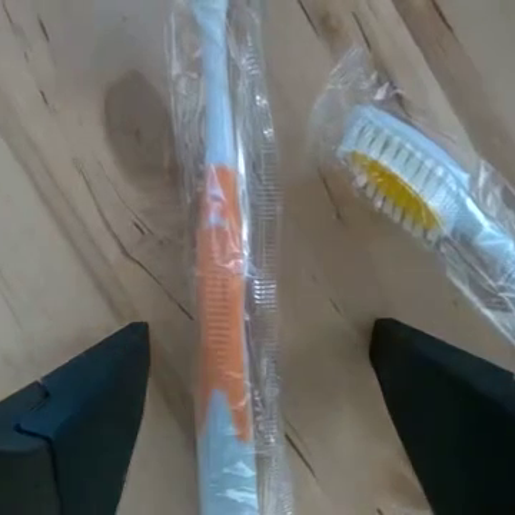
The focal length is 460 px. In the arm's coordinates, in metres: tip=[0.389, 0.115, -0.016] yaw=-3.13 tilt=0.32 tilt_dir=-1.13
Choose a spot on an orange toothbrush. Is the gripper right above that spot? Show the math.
Orange toothbrush: pixel (221, 286)
Spot straight below the gripper: (271, 335)
Gap right in the image ≈ -0.010 m
Gap up in the image ≈ 0.013 m
Image right, in the arm's axes = (cos(yaw), sin(yaw)) = (cos(-3.13), sin(-3.13)) = (-1.000, -0.012)
Image up, in the arm's axes = (-sin(yaw), cos(yaw)) = (0.012, -1.000)
Move = gap right × image right + gap up × image up = -0.010 × (-1.000, -0.012) + 0.013 × (0.012, -1.000) = (0.010, -0.013) m
Goal = tip + move = (0.389, 0.115) + (0.010, -0.013) = (0.399, 0.102) m
Length of the move = √(0.010² + (-0.013)²) = 0.016 m
Lined up (within 0.02 m)? 0.016 < 0.02, so yes
